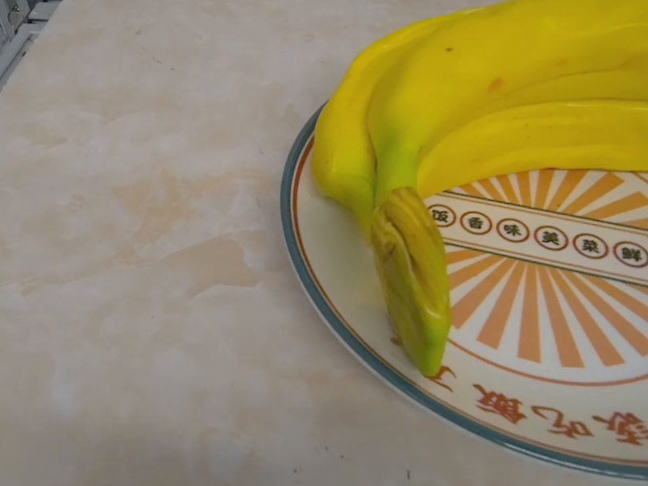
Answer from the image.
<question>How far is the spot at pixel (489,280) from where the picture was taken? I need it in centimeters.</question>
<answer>Around 22.5 cm</answer>
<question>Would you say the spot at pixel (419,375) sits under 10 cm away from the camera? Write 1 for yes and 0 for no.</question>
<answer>0</answer>
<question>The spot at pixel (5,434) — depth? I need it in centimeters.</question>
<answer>Around 16.7 cm</answer>
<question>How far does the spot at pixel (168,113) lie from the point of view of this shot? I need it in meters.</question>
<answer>Around 0.285 m</answer>
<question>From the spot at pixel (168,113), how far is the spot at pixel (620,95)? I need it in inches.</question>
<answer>Around 7.8 in</answer>
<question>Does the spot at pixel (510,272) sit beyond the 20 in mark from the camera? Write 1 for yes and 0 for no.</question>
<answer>0</answer>
